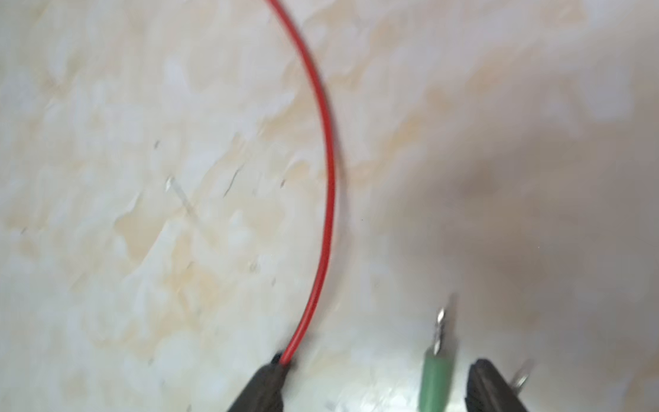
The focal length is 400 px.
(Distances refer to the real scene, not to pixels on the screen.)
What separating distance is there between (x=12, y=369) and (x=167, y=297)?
161mm

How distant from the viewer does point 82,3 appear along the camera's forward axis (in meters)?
0.24

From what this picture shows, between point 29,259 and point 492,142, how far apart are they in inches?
11.45

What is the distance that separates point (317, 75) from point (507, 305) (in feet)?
0.34

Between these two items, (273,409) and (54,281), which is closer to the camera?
(273,409)

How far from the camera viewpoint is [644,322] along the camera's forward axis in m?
0.10

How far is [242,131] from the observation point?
7.01 inches

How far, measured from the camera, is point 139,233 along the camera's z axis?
0.719 ft

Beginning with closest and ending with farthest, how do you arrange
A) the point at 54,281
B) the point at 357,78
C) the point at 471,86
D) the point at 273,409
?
the point at 273,409 → the point at 471,86 → the point at 357,78 → the point at 54,281

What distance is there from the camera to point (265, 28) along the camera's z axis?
169 millimetres

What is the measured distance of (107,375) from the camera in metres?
0.24

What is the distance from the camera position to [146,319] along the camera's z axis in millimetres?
218

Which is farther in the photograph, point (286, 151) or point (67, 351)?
point (67, 351)

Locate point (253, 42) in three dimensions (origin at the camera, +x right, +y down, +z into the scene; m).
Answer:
(-0.033, -0.068, 0.173)

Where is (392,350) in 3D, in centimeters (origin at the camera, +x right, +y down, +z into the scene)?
(2.3, 4.7, 14.5)

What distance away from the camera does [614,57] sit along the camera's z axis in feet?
0.33

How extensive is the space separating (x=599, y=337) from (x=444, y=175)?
6.2 centimetres

